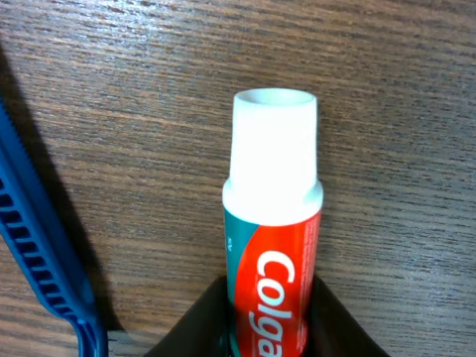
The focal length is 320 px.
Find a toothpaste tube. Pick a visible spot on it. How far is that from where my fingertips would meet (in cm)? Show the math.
Where the fingertips would meet: at (267, 293), depth ~ 9.5 cm
Toothpaste tube: at (272, 191), depth ~ 6.3 cm
Forward = object depth - fingertip depth = 6.3 - 9.5 = -3.2 cm
Right of the fingertips ~ 0.1 cm
Down from the fingertips ~ -3.1 cm
Distance = sqrt(forward**2 + right**2 + down**2) = sqrt((-3.2)**2 + 0.1**2 + (-3.1)**2) = 4.5 cm
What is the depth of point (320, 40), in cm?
6.9
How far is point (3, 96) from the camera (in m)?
0.074
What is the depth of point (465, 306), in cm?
10.0
